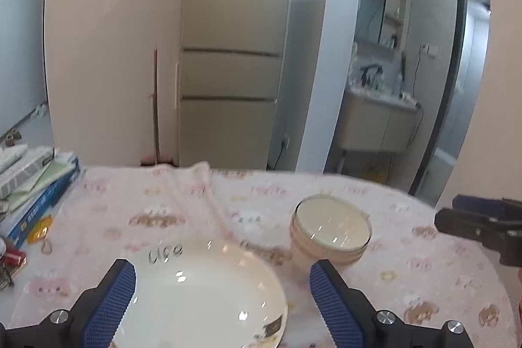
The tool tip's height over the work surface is 7.8 in.
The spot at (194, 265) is 0.8 in above the work surface.
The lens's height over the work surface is 11.7 in.
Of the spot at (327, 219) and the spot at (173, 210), the spot at (173, 210) is lower.
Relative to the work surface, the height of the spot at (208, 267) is 0.7 in.
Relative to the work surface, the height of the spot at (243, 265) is 1.2 in.
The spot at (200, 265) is 0.8 in above the work surface.
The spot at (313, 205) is 3.2 in above the work surface.
